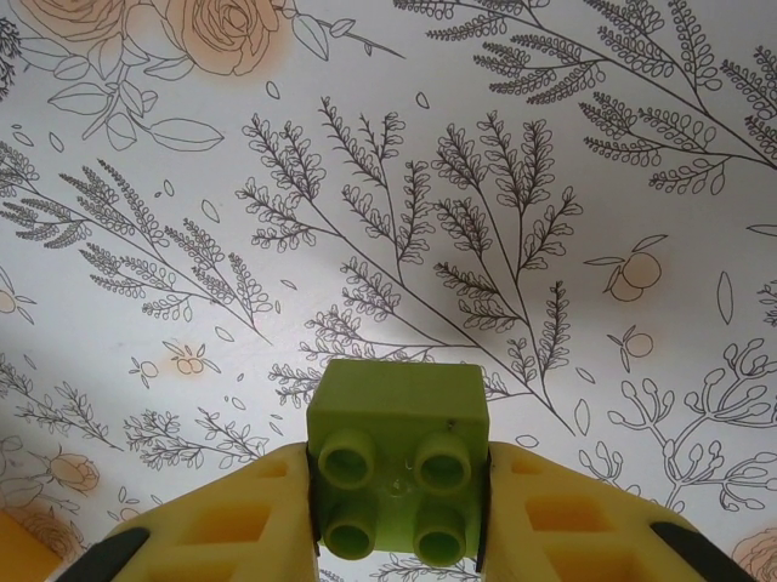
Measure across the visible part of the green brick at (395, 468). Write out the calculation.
Real span ≈ 3.5 cm
Edges: (392, 550), (400, 362)
Span in pixels = sqrt((400 - 392)^2 + (550 - 362)^2) = 188 px
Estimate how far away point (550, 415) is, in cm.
13.4
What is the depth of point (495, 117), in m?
0.113
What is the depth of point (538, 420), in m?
0.135
